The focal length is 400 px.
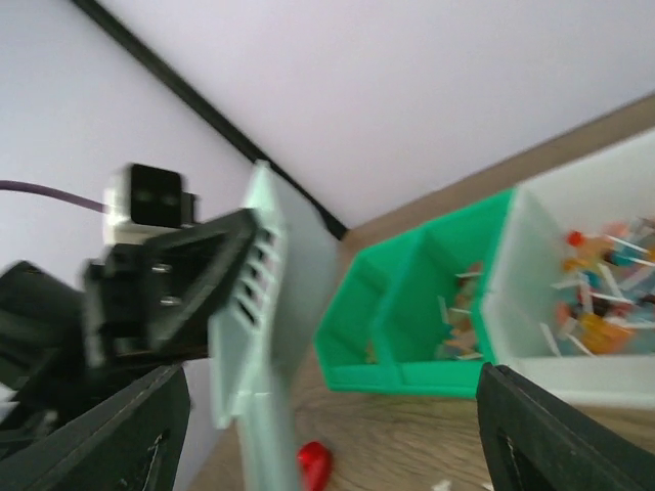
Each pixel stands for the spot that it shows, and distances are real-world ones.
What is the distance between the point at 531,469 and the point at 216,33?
0.803 m

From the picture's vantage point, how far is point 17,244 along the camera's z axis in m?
0.658

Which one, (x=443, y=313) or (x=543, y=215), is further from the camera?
(x=443, y=313)

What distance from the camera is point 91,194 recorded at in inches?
28.86

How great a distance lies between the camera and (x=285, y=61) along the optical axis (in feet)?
2.259

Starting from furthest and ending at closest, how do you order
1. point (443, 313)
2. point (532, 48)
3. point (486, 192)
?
point (486, 192) → point (532, 48) → point (443, 313)

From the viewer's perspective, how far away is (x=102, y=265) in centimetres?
22.5

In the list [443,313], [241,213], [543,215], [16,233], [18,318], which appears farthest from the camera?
[16,233]

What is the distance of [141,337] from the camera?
221 mm

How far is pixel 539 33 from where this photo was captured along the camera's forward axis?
47.0 centimetres

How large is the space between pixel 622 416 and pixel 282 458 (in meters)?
0.247

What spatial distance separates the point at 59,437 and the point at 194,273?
17.5 centimetres

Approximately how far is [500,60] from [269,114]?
45.2 centimetres

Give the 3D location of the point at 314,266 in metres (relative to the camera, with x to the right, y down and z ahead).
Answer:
(-0.004, 0.007, 0.134)

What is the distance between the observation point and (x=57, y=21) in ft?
2.524

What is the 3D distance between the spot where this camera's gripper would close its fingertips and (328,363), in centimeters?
39.2

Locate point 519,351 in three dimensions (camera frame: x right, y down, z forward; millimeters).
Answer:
(137, 75, 281)

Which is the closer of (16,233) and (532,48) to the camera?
(532,48)

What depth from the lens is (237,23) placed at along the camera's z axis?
26.61 inches

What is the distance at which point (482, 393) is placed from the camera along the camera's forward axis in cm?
9.8

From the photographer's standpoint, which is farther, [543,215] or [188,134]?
[188,134]

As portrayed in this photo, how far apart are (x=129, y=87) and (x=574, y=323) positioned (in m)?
0.875

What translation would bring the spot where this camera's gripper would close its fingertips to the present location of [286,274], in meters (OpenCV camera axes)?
(-0.014, -0.025, 0.031)

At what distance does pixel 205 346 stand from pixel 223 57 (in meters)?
0.680

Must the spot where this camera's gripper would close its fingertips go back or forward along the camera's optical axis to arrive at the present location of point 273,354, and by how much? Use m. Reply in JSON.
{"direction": "forward", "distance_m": 0.030}

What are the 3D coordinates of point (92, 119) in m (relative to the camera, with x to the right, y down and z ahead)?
(-0.450, -0.244, 0.764)

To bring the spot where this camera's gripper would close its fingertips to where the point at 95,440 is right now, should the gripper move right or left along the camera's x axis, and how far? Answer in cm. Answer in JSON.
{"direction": "left", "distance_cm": 3.8}
